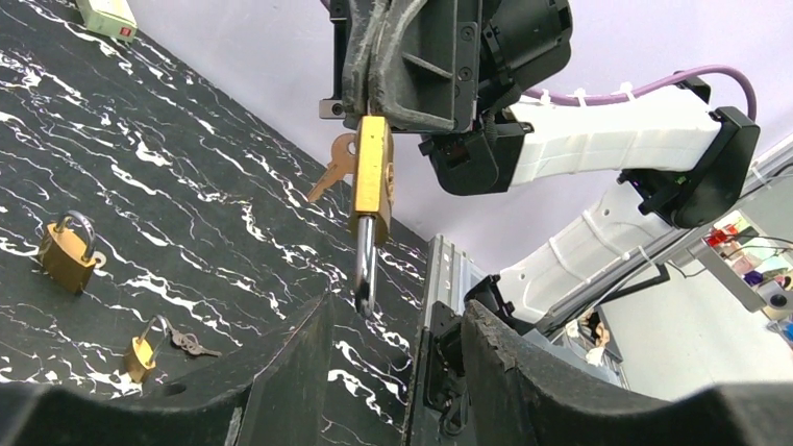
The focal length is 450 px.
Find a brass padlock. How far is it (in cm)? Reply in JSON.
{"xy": [67, 259], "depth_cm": 36.0}
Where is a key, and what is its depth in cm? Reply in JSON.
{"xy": [340, 167], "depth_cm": 17.0}
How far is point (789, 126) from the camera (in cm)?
68.6
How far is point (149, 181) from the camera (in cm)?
50.9
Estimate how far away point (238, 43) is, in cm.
70.8
